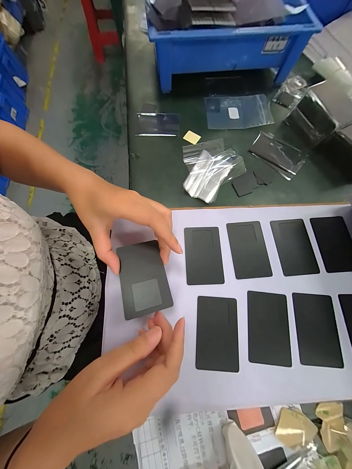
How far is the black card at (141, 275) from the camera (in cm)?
18.7
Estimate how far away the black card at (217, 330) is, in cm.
20.6
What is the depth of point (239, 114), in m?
0.328
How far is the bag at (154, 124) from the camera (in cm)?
32.0
